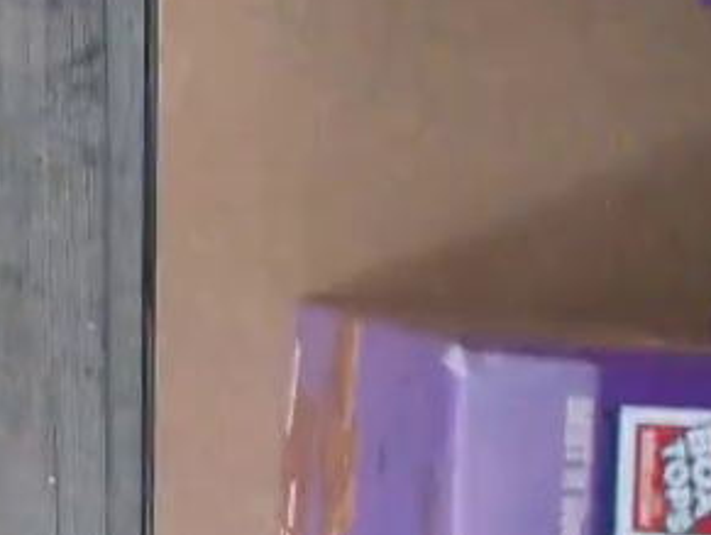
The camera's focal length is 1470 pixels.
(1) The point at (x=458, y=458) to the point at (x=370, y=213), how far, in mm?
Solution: 204 millimetres
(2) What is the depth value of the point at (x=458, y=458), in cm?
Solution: 13.2 centimetres
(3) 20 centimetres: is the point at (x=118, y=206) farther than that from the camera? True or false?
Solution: true
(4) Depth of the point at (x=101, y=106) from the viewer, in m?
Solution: 0.395 metres
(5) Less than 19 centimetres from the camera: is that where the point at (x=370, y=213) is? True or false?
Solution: false
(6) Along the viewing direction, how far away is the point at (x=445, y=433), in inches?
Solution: 5.3 inches
